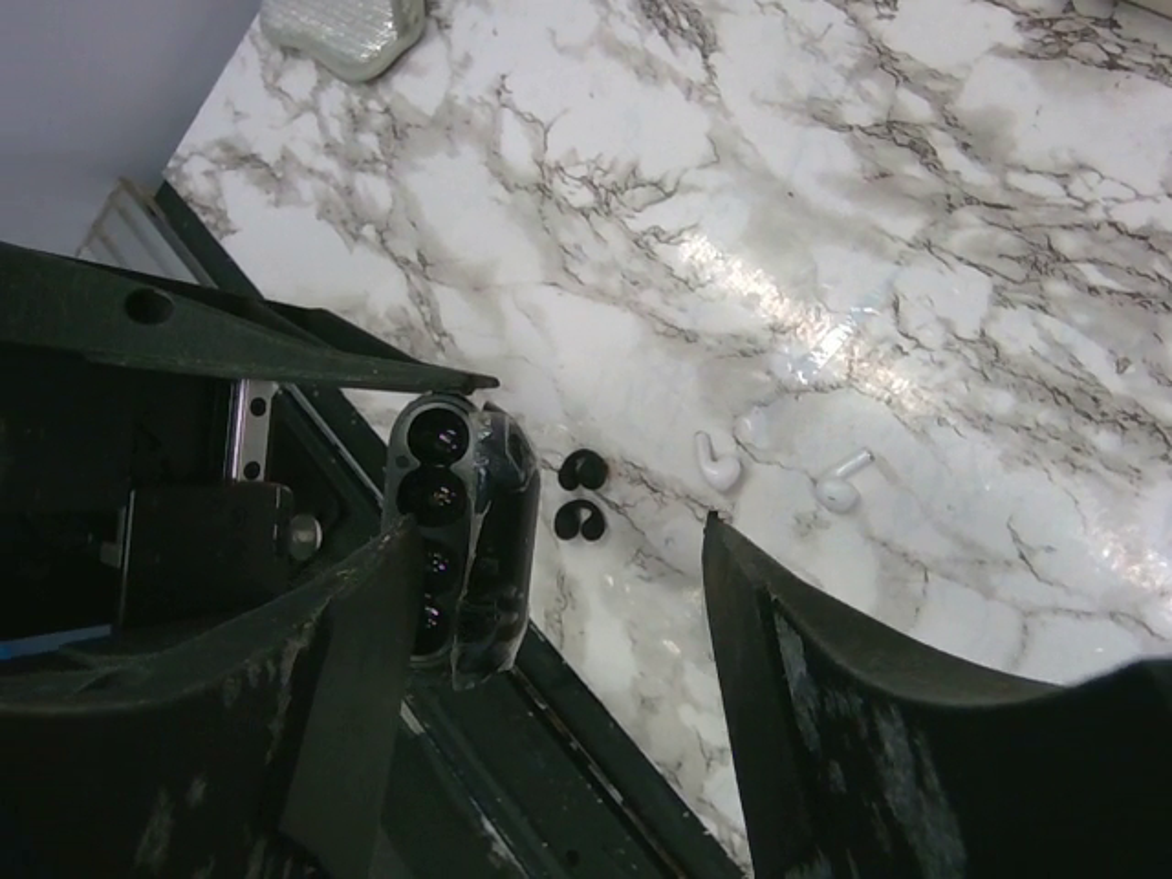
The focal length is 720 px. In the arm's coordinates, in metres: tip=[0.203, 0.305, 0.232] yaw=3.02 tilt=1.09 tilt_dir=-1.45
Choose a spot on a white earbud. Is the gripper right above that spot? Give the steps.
White earbud: at (722, 471)
Where the gripper would land: (773, 550)
Error right in the image ~ -0.021 m
Error up in the image ~ 0.038 m
Image right, in the arm's axes = (cos(yaw), sin(yaw)) = (cos(3.02), sin(3.02)) = (-0.993, 0.121)
Image up, in the arm's axes = (-sin(yaw), cos(yaw)) = (-0.121, -0.993)
Move = error right * image right + error up * image up = -0.021 * (-0.993, 0.121) + 0.038 * (-0.121, -0.993) = (0.016, -0.040) m
Target = tip + move = (0.203, 0.305) + (0.016, -0.040) = (0.219, 0.265) m
Length of the move = sqrt(0.016**2 + (-0.040)**2) = 0.043 m
Lined up (within 0.02 m)? 0.043 >= 0.02, so no
